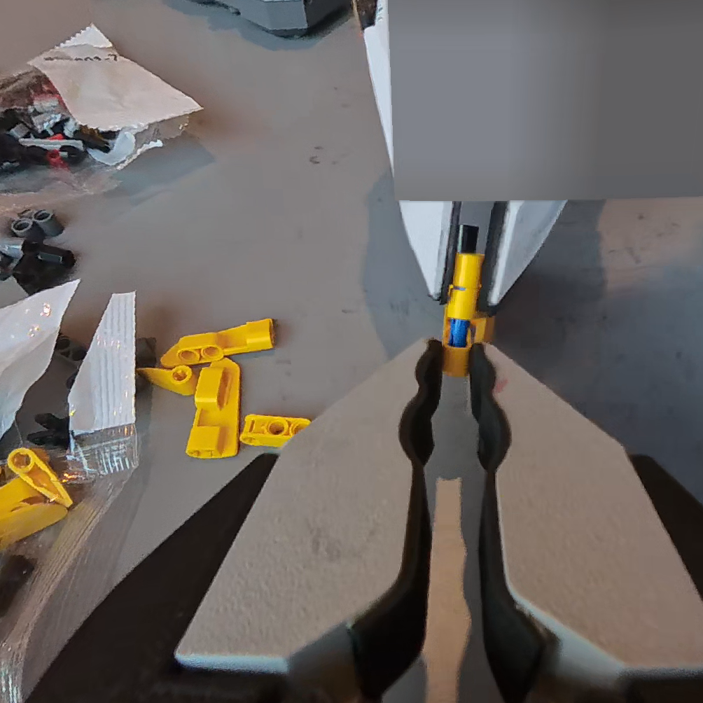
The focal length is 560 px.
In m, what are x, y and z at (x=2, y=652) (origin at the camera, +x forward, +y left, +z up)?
(0.148, 0.081, -0.073)

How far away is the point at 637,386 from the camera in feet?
0.608

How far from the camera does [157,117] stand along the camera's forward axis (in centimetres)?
25.6

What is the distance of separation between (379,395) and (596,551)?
5.2 cm

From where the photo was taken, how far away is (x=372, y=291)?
0.735ft

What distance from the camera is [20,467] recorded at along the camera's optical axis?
188 mm

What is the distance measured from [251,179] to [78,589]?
0.174 metres

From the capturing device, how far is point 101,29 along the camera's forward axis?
0.343 m

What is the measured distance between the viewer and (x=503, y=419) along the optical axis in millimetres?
98

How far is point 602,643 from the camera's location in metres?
0.059

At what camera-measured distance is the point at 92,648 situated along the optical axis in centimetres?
7.0

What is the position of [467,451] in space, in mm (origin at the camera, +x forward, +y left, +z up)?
(181, -40, -34)

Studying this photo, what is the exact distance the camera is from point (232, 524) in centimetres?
8.5

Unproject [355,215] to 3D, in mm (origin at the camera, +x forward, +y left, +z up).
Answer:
(249, -5, 57)
